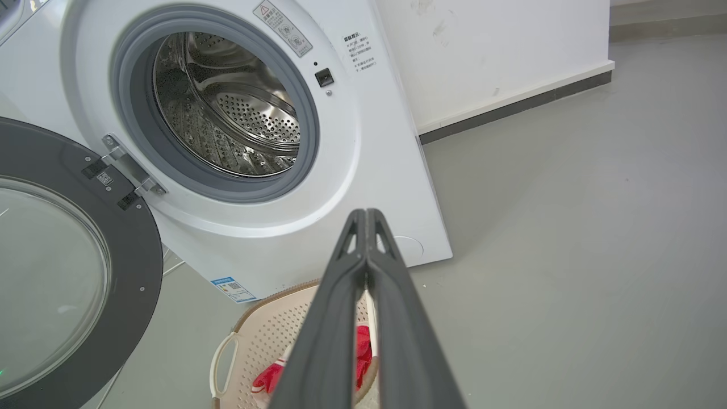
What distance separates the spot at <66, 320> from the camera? around 16.2 inches
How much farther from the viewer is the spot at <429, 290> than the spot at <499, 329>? around 4.6 inches
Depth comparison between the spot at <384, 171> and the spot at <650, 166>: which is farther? the spot at <650, 166>
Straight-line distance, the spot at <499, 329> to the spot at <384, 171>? around 14.4 inches
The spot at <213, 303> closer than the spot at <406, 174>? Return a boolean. false
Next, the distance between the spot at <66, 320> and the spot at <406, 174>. around 23.2 inches
